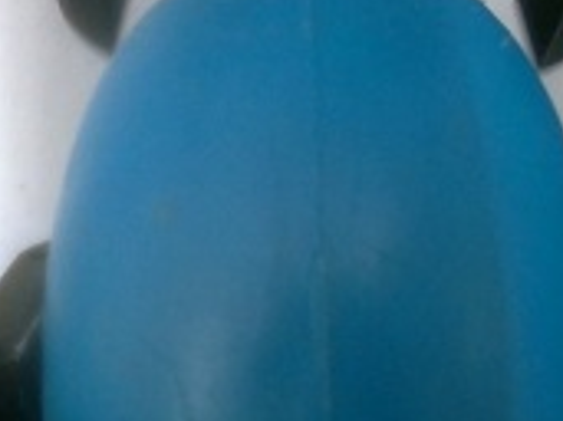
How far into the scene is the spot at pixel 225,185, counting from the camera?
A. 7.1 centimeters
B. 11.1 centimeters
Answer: A.
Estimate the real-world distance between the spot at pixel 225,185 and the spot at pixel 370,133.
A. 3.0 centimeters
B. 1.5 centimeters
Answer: B.
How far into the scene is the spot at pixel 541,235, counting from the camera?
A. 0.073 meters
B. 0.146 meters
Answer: A.
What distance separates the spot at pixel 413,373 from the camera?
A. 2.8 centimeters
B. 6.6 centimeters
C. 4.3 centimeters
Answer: B.
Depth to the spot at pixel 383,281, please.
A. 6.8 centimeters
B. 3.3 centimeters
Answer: A.
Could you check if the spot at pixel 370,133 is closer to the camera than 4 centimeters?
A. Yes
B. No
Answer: B.
